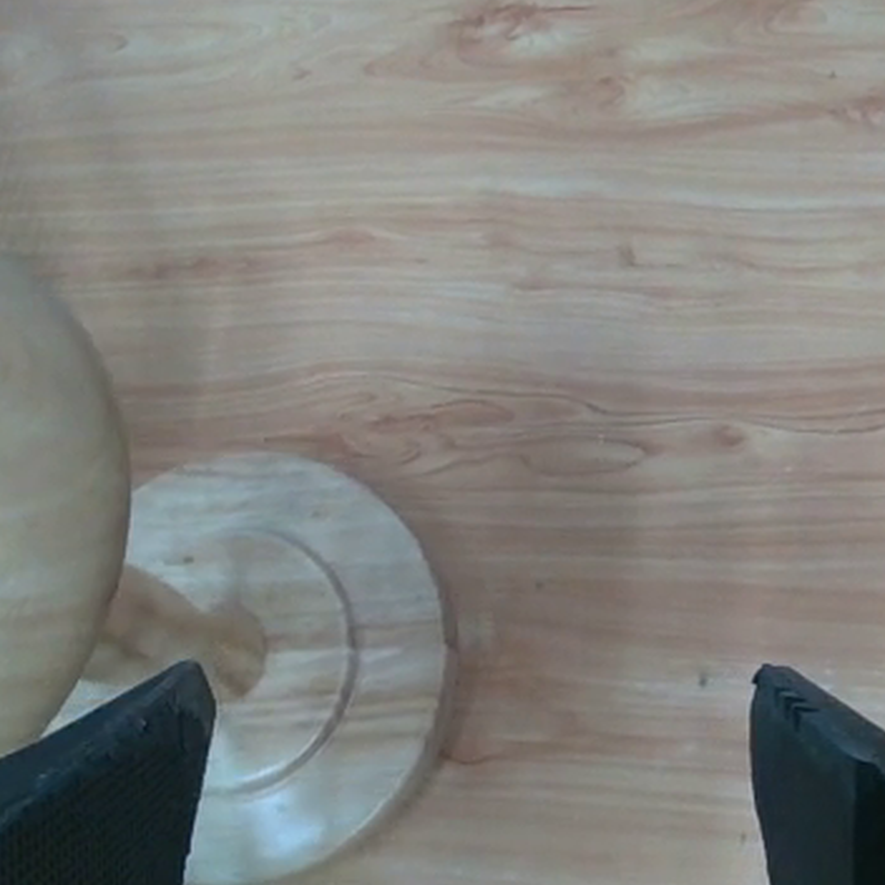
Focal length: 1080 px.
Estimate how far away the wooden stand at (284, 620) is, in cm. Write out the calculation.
True size ≈ 15.0 cm
Opposite edges: (193, 881), (337, 473)
Size in the image = √((337 − 193)² + (881 − 473)²) = 433 px
Distance from the camera = focal length × true size ÷ size in the image = 1080 × 15.0 ÷ 433 = 37.4 cm
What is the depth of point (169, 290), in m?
0.445
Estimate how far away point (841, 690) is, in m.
0.366
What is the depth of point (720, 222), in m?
0.415
